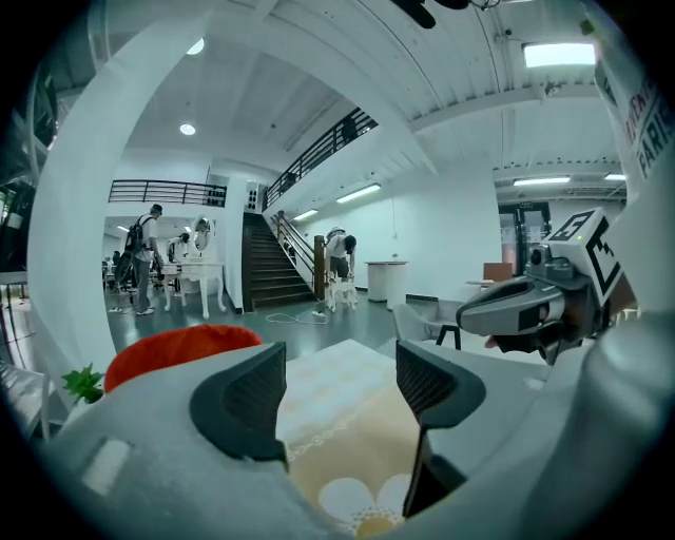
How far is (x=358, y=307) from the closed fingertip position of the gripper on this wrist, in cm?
268.7

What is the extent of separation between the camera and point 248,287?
218.9 cm

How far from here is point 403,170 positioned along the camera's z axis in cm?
283.3

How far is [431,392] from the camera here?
5.4cm

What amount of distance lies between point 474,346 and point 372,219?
313.5cm

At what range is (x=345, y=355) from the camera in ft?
1.446

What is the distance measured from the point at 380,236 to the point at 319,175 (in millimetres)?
1908

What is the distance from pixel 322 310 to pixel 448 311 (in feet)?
6.820

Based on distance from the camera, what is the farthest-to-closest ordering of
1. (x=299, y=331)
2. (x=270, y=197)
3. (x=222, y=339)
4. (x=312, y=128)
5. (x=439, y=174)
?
1. (x=270, y=197)
2. (x=312, y=128)
3. (x=439, y=174)
4. (x=299, y=331)
5. (x=222, y=339)

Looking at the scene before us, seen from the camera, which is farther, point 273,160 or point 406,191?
point 273,160

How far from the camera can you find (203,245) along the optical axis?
7.196 ft

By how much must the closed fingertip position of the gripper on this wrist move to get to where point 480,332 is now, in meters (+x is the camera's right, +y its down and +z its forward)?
(0.127, 0.012, 0.008)

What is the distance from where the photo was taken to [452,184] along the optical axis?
231.6 cm

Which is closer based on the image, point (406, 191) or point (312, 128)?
point (406, 191)

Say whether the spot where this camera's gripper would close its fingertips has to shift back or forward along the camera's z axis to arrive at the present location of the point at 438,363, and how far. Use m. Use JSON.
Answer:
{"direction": "back", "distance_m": 0.054}

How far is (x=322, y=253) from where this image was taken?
3081mm

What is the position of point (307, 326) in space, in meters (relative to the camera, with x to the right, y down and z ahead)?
(-0.415, 0.764, 1.873)

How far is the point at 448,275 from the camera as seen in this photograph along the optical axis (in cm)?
251.8

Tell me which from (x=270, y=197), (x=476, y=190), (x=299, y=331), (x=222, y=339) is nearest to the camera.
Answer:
(x=222, y=339)

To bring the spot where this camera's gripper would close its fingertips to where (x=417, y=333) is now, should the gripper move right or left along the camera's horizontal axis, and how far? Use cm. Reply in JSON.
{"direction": "right", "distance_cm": 46.7}

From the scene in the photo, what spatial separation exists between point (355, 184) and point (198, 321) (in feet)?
13.199

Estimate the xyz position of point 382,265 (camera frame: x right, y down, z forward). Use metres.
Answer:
(0.759, 0.007, 2.866)

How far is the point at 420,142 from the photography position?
1788 millimetres

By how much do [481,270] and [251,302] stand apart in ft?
12.090

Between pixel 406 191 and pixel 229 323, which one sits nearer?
pixel 229 323

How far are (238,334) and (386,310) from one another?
2565 millimetres

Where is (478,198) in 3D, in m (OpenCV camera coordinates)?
(2.272, -1.096, 2.039)
